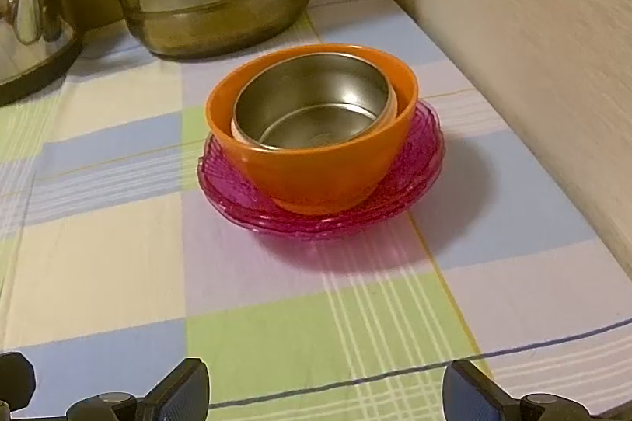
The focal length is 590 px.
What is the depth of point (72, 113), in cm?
65.4
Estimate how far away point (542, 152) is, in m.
0.466
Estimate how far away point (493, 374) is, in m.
0.322
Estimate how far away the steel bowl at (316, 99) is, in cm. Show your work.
Physical size ≈ 11.6 cm
Edge pixels: (233, 110), (392, 89)
Apparent size = √((392 - 233)² + (110 - 89)²) = 160 px
Distance = focal length · physical size / apparent size = 590 · 11.6 / 160 = 42.8 cm
